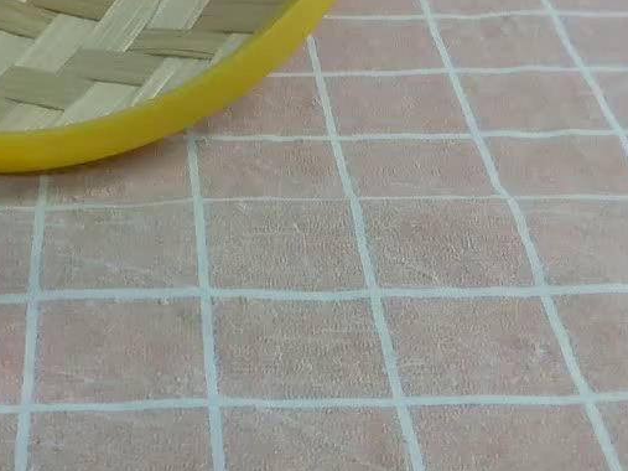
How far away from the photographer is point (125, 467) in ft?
0.879

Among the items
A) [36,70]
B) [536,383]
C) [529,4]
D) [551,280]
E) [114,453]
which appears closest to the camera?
[114,453]

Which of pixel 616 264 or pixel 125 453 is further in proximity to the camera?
pixel 616 264

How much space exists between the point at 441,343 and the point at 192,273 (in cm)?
7.3

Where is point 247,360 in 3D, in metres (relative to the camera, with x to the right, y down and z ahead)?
(-0.018, 0.033, 0.299)

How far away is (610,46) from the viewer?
1.450ft

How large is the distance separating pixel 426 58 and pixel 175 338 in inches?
6.82

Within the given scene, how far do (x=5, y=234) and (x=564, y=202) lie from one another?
0.173 metres

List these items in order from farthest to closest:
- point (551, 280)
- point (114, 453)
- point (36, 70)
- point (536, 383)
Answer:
point (36, 70) > point (551, 280) > point (536, 383) > point (114, 453)

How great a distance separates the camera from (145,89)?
368mm

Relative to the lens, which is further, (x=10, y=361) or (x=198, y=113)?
(x=198, y=113)

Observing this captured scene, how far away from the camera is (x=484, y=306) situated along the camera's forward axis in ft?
1.063

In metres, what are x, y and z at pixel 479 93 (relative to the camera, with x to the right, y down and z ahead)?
(0.058, -0.050, 0.410)

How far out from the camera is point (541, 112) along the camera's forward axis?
1.326 ft

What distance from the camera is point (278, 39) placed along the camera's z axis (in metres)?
0.352

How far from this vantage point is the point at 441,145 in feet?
1.261

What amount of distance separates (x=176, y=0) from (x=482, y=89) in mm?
113

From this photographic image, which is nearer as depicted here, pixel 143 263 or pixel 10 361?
pixel 10 361

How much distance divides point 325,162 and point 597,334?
103 mm

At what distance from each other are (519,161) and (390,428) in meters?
0.128

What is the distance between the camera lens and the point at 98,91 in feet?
1.219

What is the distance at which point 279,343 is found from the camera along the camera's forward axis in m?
0.305

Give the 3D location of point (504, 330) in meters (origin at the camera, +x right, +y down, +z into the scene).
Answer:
(0.052, 0.026, 0.317)
